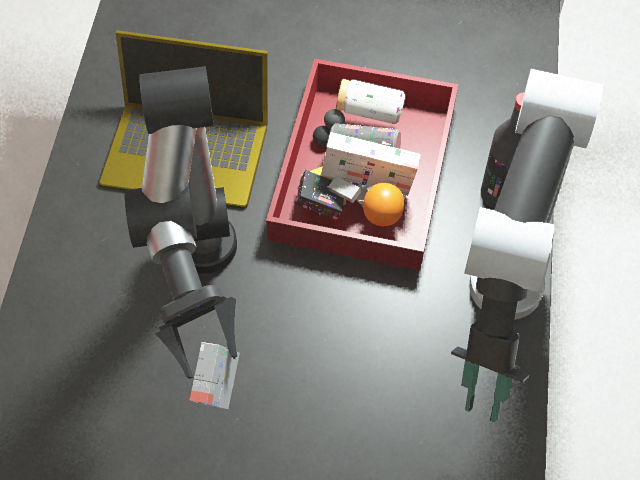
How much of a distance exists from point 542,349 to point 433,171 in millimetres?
428

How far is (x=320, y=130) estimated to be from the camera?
83.04 inches

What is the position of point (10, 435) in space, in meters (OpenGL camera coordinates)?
(-0.541, -0.342, -1.835)

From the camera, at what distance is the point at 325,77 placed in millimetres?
2192

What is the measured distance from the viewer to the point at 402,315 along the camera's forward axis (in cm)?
195.1

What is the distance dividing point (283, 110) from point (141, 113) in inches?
11.57

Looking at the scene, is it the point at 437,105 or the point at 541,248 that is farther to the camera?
the point at 437,105

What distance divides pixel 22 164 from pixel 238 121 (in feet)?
3.443

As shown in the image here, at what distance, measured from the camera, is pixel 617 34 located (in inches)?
126.17

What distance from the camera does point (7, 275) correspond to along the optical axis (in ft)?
9.142

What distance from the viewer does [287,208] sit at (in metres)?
2.066

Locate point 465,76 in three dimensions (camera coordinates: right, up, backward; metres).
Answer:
(0.310, 0.348, -2.235)

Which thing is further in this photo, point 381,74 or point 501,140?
point 381,74

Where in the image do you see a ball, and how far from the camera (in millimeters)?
(333, 118), 2088 millimeters

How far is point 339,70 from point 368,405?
71.1cm

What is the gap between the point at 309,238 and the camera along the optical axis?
78.33 inches

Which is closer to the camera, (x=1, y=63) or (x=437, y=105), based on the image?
(x=437, y=105)

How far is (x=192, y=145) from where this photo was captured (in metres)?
1.600
